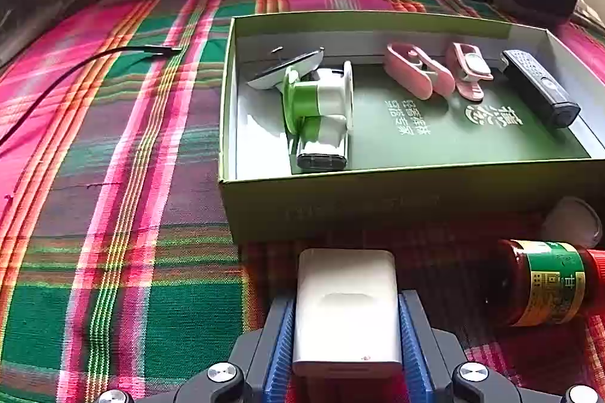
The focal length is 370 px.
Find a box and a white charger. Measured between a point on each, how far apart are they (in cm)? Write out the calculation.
Box: pixel (392, 181), depth: about 12.8 cm
White charger: pixel (345, 314), depth: about 10.9 cm
Gap in the image plane: about 4.5 cm
Depth gap = 12.8 - 10.9 = 1.9 cm
Distance = sqrt(gap in the image plane^2 + depth gap^2) = sqrt(4.5^2 + 1.9^2) = 4.9 cm
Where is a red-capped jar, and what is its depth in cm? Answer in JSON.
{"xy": [539, 281], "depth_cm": 10.9}
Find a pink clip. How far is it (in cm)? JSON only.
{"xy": [409, 64], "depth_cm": 20.7}
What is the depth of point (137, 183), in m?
0.16
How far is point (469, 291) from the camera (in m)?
0.14
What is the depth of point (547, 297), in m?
0.11
